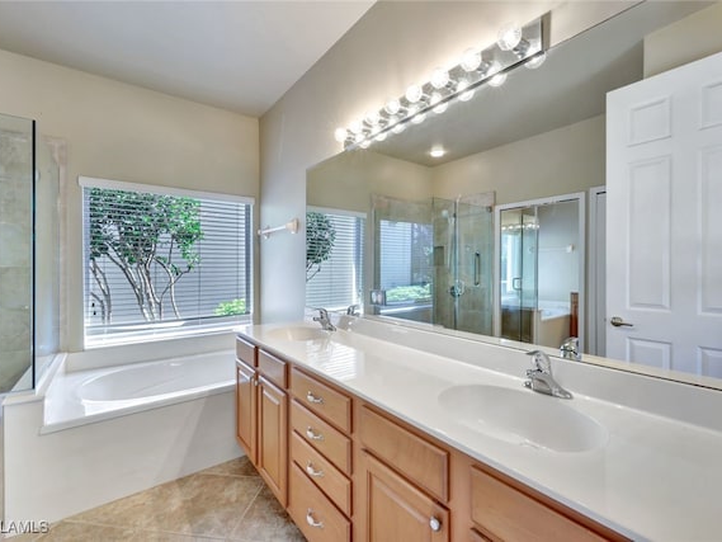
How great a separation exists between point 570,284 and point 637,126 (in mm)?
500

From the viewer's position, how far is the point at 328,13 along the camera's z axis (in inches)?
74.5

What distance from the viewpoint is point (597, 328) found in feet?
3.42

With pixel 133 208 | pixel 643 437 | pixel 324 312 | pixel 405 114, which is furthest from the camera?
pixel 133 208

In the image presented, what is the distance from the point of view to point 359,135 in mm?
1960

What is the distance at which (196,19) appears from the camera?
6.33 feet

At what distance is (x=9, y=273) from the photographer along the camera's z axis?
7.01 feet

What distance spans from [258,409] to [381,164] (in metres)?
1.52

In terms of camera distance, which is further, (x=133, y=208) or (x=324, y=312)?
(x=133, y=208)

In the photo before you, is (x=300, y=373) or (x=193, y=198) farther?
(x=193, y=198)

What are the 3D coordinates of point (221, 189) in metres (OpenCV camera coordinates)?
(-1.24, -0.72, 3.01)

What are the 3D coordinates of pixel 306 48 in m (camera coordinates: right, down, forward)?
(-0.35, -1.45, 2.19)

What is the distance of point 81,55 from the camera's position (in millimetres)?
2244

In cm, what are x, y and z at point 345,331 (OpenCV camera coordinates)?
(-9, 38, 206)

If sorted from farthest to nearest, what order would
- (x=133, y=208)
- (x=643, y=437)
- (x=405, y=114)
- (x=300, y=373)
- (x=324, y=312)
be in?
(x=133, y=208) → (x=324, y=312) → (x=405, y=114) → (x=300, y=373) → (x=643, y=437)

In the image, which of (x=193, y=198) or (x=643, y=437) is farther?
(x=193, y=198)

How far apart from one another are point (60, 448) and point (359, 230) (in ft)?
6.41

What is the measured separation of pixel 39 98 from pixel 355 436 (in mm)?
2994

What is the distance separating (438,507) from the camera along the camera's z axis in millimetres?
824

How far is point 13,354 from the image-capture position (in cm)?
213

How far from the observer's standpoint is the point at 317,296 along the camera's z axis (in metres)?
2.33

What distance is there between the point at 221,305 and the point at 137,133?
1.51 m

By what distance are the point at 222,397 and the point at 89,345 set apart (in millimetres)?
1153
